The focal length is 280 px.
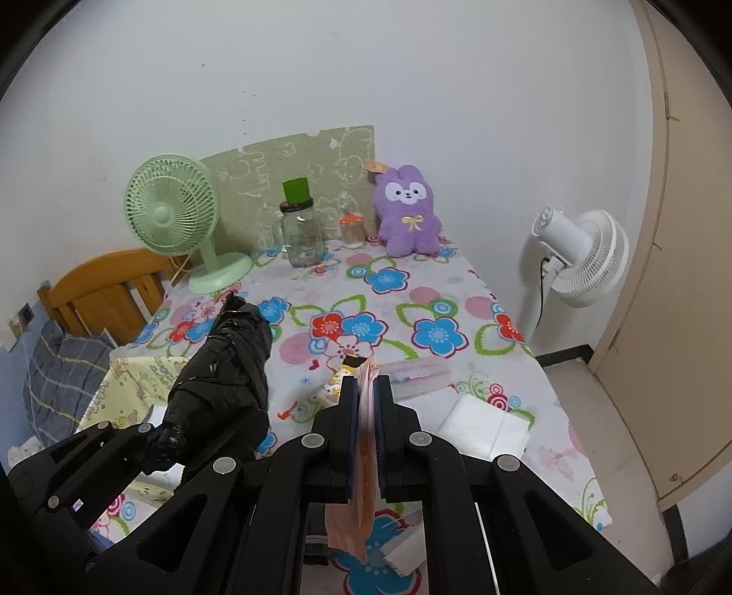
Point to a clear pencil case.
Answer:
(417,371)

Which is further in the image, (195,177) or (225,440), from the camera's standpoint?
(195,177)

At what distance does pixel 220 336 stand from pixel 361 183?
0.614 meters

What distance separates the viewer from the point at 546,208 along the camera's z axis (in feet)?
1.911

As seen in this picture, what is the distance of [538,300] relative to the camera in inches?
32.48

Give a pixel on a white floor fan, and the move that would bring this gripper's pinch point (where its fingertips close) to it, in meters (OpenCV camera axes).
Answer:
(581, 256), offset (0.556, -0.181, 0.423)

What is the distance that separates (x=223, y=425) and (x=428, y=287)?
43.8 centimetres

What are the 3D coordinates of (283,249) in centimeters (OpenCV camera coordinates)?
(-20.6, -16.6, 69.4)

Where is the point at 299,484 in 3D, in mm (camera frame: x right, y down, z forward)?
(-16, 43, 60)

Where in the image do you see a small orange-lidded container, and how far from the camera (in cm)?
[352, 229], 61.8 cm

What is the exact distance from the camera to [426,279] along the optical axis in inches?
20.11

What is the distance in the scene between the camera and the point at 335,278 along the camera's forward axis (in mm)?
546

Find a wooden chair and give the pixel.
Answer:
(110,289)

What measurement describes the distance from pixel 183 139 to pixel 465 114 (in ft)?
2.306

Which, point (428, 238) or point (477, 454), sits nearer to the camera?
point (477, 454)

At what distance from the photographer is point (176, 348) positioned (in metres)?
0.422

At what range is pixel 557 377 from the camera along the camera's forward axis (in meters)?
1.094

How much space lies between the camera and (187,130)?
48.7cm

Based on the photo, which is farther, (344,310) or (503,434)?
(344,310)

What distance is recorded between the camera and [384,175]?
23.24 inches

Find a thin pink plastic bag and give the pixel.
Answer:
[362, 458]

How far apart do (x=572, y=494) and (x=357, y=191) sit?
0.706 meters

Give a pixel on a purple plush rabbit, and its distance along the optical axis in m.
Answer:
(407, 211), 0.561 m
